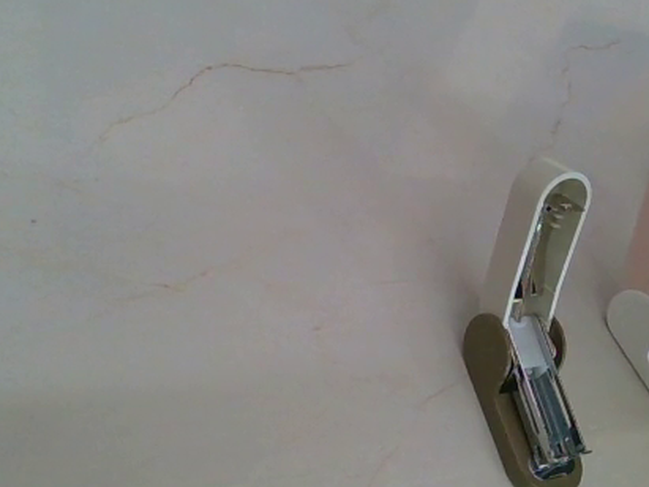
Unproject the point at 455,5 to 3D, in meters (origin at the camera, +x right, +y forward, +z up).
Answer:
(0.079, 0.378, 0.142)

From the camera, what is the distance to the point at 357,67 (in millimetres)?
310

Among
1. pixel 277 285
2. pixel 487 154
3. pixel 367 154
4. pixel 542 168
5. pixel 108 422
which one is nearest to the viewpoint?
pixel 108 422

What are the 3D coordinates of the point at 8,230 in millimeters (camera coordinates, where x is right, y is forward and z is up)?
(-98, 203, 4)

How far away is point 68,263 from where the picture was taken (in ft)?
0.662

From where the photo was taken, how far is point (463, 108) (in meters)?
0.318

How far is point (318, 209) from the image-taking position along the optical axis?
247mm

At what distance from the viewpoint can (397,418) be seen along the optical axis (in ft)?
0.661

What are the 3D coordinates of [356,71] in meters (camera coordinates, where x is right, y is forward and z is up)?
(0.016, 0.307, 0.082)

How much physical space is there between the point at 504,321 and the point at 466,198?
0.085m

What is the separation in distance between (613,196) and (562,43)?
0.131 m

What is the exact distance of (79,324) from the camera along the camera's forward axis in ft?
0.625

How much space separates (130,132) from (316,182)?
0.072 metres

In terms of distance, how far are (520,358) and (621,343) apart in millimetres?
75

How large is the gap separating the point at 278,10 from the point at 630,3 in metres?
0.306

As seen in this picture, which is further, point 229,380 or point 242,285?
point 242,285

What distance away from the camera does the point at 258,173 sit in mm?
249

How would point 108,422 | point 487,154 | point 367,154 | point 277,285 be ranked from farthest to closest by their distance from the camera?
1. point 487,154
2. point 367,154
3. point 277,285
4. point 108,422

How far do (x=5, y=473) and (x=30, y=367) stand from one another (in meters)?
0.030

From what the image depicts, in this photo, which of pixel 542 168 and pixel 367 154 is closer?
pixel 542 168

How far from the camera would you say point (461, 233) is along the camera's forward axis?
0.263 meters

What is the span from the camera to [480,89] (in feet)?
1.093

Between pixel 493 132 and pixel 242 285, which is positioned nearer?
pixel 242 285
